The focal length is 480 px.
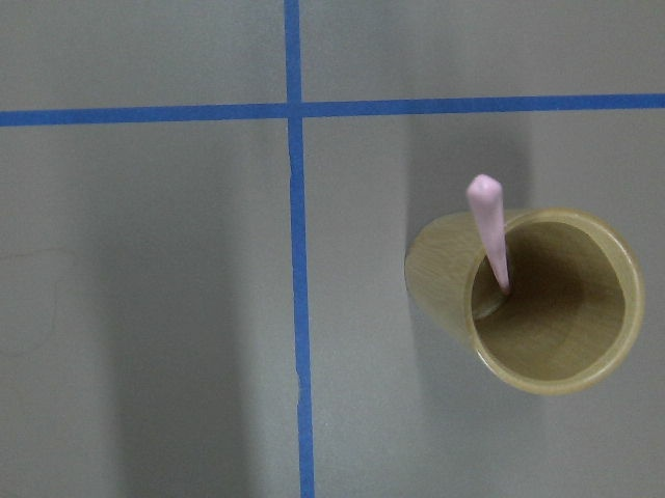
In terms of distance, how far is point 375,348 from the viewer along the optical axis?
13.18 inches

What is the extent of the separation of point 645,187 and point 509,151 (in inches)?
3.91

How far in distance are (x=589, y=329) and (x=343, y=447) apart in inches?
7.40

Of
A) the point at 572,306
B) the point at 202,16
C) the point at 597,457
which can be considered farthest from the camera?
the point at 597,457

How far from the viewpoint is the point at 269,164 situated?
325 mm

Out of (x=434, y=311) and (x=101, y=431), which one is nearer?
(x=434, y=311)

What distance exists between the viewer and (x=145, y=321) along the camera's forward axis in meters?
0.330

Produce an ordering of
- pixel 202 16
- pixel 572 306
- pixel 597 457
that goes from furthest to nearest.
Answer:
pixel 597 457 → pixel 202 16 → pixel 572 306

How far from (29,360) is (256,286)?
164mm

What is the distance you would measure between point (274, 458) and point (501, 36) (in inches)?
12.97

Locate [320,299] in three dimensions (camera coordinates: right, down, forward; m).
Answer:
(-0.009, 0.036, 0.332)

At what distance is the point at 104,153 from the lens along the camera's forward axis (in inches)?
12.69

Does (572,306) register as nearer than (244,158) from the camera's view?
Yes

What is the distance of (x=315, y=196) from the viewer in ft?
1.075

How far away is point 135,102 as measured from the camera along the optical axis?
321mm

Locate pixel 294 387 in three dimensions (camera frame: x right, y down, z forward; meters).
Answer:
(-0.027, 0.098, 0.335)

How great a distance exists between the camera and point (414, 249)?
0.314 metres

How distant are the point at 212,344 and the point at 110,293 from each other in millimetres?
78

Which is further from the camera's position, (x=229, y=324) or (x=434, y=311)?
(x=229, y=324)

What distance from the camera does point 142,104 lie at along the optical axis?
1.053ft

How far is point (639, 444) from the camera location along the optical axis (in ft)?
1.128

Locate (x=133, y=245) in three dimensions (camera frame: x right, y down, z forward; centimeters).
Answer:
(-13.6, -0.1, 32.7)

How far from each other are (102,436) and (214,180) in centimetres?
19.5
